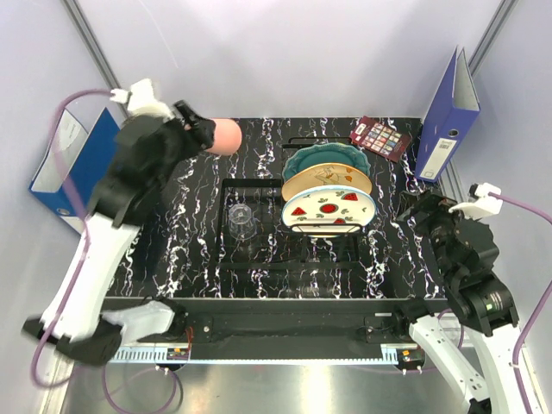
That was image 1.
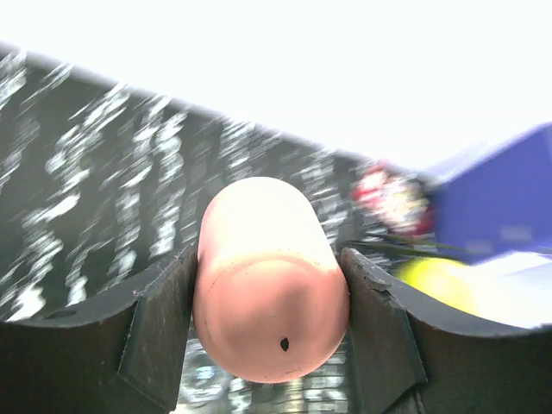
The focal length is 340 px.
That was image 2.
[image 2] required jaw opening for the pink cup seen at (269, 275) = 6 centimeters
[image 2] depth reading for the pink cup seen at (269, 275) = 12 centimeters
